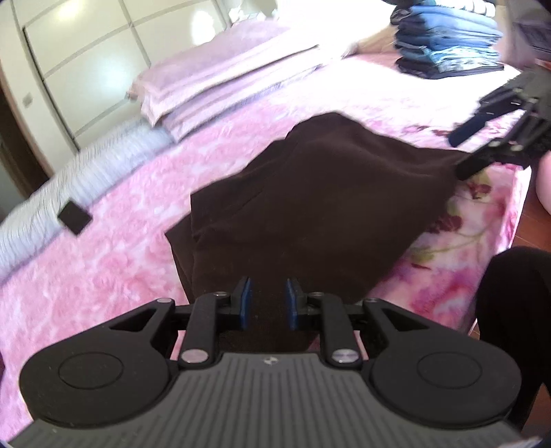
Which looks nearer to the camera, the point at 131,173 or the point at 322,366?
the point at 322,366

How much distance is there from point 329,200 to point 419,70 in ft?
2.12

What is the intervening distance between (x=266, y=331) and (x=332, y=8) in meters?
1.60

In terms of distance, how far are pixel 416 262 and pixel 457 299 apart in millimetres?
51

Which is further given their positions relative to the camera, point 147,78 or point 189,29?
point 189,29

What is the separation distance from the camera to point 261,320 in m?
0.19

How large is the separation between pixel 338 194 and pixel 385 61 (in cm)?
91.2

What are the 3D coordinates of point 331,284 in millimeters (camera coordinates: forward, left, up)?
(197, -46, -50)

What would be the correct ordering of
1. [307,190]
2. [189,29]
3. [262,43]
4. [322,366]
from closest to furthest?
[322,366] < [307,190] < [262,43] < [189,29]

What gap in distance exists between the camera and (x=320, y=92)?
0.69 meters

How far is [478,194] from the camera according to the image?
0.21 m

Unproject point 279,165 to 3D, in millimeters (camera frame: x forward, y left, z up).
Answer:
(321, -7, 72)

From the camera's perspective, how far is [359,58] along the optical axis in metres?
0.93

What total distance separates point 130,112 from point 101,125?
0.21m

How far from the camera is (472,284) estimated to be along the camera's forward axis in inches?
6.10

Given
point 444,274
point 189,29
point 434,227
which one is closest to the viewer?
point 444,274

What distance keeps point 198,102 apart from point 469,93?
0.78 m

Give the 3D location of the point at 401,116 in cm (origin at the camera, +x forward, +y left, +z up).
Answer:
(41.2, -24.2, 20.2)

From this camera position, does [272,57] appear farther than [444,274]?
Yes

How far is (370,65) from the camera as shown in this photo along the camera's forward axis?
802 millimetres

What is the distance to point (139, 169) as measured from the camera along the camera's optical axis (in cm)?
69.6

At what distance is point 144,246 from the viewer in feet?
1.20

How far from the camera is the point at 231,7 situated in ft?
4.20
